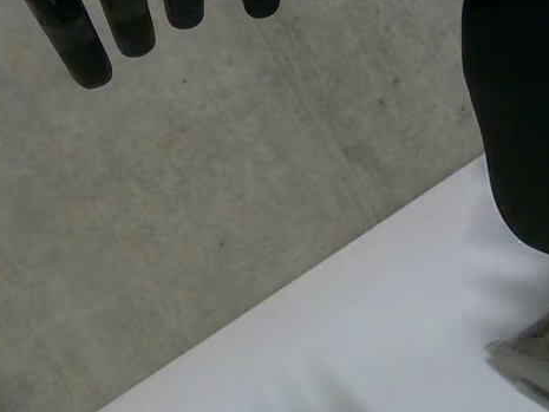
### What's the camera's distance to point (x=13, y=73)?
22.8 inches

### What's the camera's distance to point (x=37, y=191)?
23.4 inches

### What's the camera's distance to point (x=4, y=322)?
23.5 inches

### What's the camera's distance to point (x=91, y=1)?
23.2 inches

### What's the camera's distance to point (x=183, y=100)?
24.6 inches

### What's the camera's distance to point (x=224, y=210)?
25.4 inches

